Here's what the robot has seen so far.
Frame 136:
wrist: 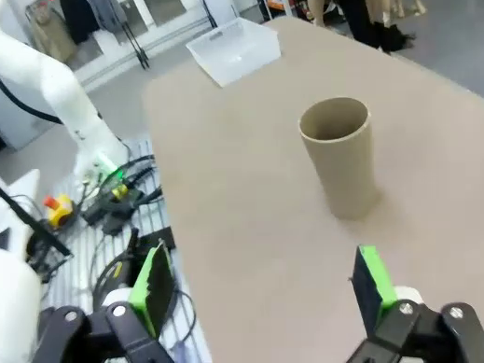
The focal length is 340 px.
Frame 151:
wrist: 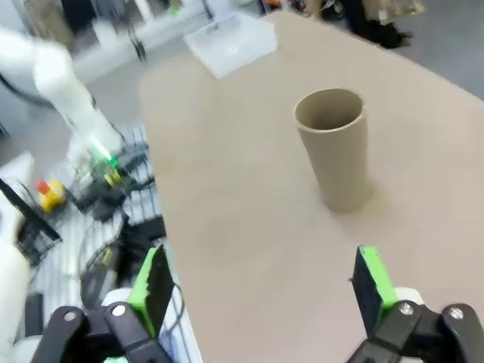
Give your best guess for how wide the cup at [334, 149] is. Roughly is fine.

about 7 cm

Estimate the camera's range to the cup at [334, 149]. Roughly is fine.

about 37 cm

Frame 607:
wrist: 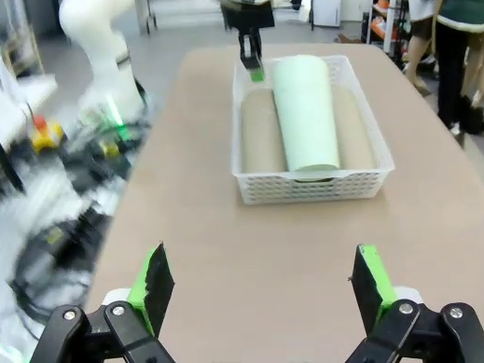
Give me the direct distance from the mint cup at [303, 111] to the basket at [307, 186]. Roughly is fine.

about 10 cm

